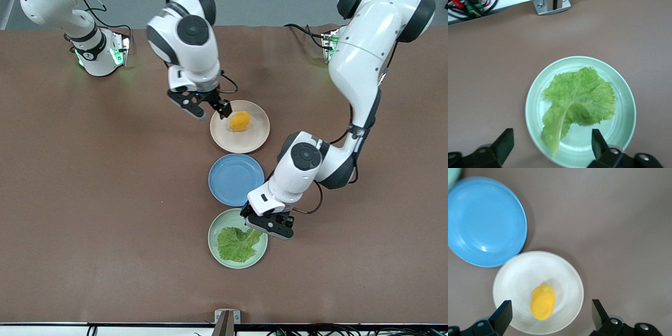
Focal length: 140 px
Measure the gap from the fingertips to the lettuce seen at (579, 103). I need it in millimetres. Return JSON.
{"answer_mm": 96}
